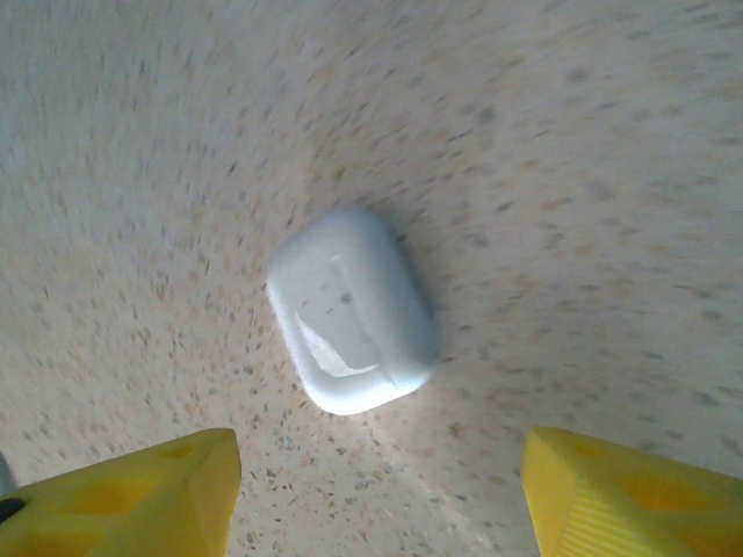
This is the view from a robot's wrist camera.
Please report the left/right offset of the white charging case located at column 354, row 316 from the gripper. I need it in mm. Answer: 7 millimetres left
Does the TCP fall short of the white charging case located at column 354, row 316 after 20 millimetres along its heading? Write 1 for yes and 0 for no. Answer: 1
